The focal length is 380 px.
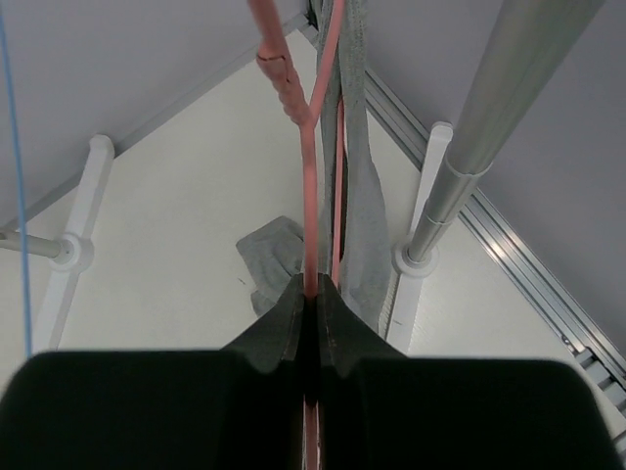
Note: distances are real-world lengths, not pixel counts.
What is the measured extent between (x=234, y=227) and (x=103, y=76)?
10.68 inches

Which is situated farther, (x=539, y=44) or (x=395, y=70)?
(x=395, y=70)

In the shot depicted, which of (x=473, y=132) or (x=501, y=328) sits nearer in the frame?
(x=473, y=132)

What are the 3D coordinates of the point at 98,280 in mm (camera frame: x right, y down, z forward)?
(-326, 61, 572)

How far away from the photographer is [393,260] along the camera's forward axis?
499 millimetres

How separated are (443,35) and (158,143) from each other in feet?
1.444

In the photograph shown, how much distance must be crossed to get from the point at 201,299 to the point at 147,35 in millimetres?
365

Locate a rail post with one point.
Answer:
(423, 250)

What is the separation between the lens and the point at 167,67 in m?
0.566

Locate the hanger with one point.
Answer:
[311, 196]

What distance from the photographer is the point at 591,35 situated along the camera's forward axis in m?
0.269

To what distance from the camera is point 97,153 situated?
0.591 meters

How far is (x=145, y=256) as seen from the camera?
1.867 feet

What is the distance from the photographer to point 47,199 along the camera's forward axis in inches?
24.48

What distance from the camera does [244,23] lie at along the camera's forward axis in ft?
1.904

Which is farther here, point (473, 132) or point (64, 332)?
point (64, 332)

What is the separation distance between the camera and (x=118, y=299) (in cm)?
56.1

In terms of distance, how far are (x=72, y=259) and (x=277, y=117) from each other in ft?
1.215

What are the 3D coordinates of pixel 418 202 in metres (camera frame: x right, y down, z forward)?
(0.140, -0.051, 0.512)
